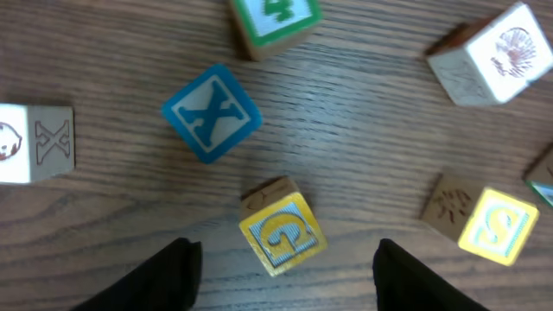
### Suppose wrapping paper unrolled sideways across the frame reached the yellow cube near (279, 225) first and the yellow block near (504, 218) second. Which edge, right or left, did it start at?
left

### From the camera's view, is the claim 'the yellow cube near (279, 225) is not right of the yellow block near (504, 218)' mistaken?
no

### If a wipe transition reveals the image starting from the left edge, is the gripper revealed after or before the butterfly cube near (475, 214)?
before

